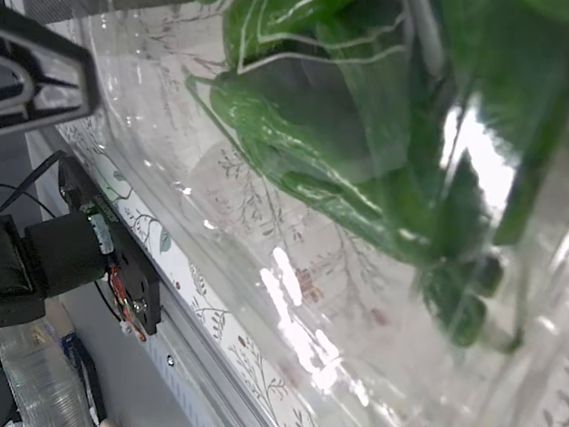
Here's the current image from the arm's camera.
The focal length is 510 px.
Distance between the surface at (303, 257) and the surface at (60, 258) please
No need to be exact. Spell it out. Thirty centimetres
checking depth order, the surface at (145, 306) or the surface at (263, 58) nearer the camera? The surface at (263, 58)
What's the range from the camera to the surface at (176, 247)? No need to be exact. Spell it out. Thirty-seven centimetres
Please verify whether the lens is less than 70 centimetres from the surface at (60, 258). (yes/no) Yes
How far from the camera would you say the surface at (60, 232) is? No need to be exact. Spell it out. Forty-six centimetres
